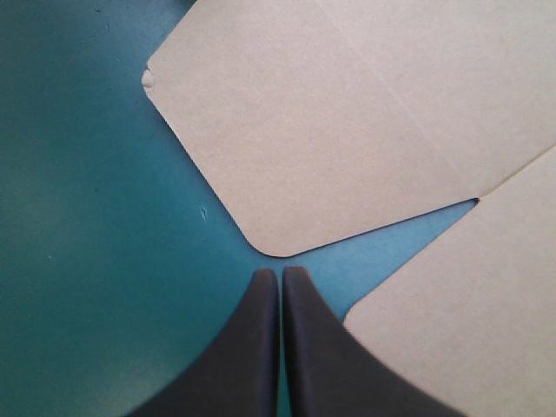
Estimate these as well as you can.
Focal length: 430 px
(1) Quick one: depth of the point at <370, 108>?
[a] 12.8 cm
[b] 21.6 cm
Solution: b
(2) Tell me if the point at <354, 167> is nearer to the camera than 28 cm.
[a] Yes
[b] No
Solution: a
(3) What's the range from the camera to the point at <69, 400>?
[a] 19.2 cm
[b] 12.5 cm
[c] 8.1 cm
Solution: a
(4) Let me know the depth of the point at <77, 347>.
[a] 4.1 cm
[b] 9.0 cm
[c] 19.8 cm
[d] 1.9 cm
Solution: c
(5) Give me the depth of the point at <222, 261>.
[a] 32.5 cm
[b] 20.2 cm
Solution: b
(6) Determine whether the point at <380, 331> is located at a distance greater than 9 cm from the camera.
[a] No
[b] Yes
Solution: b
